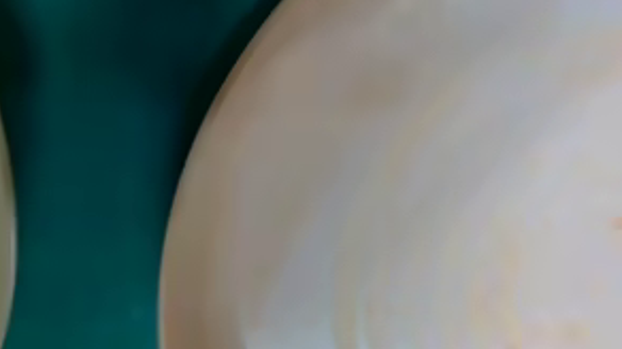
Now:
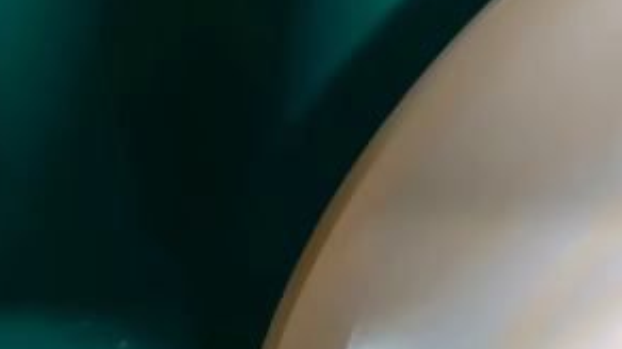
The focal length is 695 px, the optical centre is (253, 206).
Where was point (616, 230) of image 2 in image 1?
[442, 235]
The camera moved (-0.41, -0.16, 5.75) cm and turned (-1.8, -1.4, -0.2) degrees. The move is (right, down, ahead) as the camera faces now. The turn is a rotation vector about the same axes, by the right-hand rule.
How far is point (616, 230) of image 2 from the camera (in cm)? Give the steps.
Match in image 1: (442, 235)
Lens distortion: small
Without the rotation = (442, 235) rotated by (1.8, 1.4, 0.2) degrees = (460, 214)
Disparity in x = 460 − 616 = -156 px
Pixels from centre = 460 − 253 = 207 px
Depth = (focal length × move right − pixels from centre × move ahead) ÷ disparity = (695 × (-0.41) − 207 × 5.75) ÷ (-156) = (-284.95 − 1190.25) ÷ (-156) = -1475.2 ÷ (-156) = 9.5 cm
